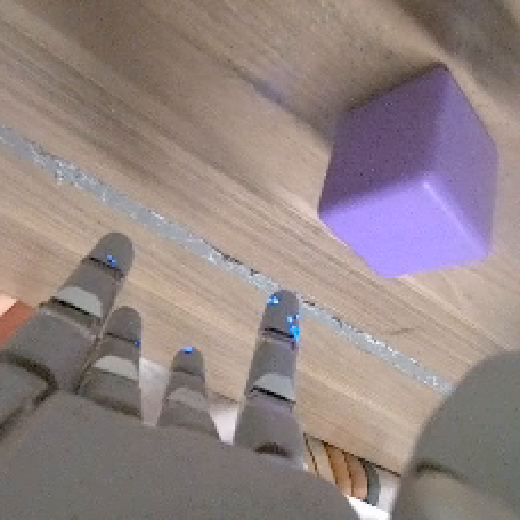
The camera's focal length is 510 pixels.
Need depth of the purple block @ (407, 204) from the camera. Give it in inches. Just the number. 6
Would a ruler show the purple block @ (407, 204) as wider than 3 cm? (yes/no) yes
